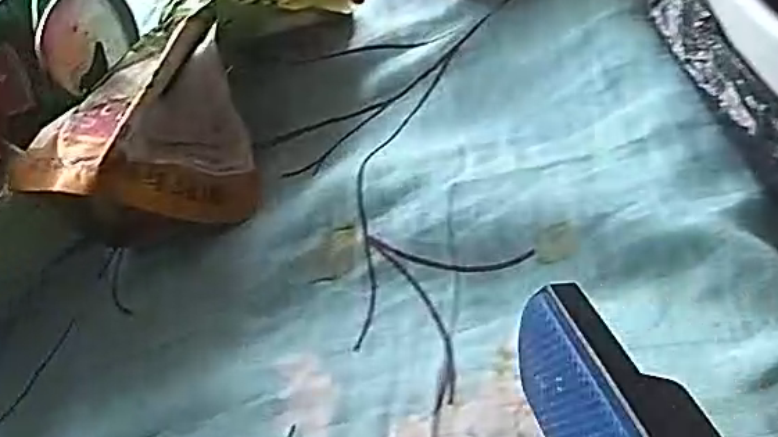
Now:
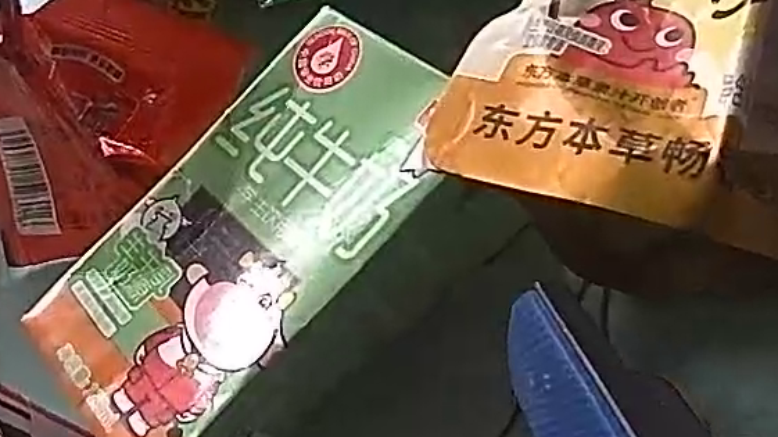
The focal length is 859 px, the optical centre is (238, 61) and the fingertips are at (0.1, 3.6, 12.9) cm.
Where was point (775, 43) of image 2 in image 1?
[183, 110]
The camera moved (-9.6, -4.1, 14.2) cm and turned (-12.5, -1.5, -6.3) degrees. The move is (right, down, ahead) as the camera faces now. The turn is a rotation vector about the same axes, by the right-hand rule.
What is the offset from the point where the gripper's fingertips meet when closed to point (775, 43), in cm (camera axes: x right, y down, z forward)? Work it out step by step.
In image 1: (183, 110)
Lens distortion: too large to triangulate
Estimated depth ≈ 11.5 cm
Right of the camera ≈ 8.4 cm
Down from the camera ≈ -0.3 cm
Offset = (right, down, depth) - fingertips = (8.4, -0.3, 11.5) - (0.1, 3.6, 12.9) = (8.3, -3.9, -1.4) cm
Is that point where the fingertips would close? no
